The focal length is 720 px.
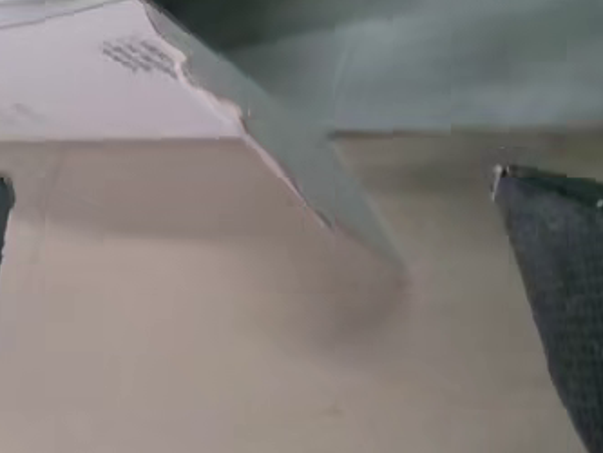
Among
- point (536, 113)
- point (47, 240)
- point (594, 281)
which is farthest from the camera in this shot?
point (47, 240)

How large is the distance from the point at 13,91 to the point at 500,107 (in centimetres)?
18.1

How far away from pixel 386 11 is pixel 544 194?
15.4 centimetres

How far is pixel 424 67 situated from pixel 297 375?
96 millimetres

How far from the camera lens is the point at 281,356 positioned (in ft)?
0.681

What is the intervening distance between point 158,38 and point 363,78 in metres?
0.071

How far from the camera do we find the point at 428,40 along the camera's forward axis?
0.714ft

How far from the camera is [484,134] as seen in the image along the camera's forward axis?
19.4cm

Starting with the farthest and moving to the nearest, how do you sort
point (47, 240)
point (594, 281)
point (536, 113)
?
point (47, 240) > point (536, 113) > point (594, 281)

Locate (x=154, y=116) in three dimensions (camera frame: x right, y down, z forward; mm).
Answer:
(-53, -40, 254)

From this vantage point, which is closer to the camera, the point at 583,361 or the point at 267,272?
the point at 583,361

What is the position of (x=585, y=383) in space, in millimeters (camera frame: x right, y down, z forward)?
(31, 17, 86)

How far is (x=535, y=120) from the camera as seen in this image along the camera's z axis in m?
0.187

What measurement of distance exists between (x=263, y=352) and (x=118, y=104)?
0.104 metres

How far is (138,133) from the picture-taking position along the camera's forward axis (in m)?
0.278

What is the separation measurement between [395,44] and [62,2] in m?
0.102

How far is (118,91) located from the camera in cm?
23.8

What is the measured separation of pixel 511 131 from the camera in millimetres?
190

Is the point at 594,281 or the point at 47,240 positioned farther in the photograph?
the point at 47,240

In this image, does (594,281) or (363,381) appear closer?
(594,281)

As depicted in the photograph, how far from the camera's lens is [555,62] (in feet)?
0.624

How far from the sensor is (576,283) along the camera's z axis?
8.6cm

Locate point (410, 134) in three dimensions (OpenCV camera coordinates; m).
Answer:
(0.031, -0.026, 0.208)
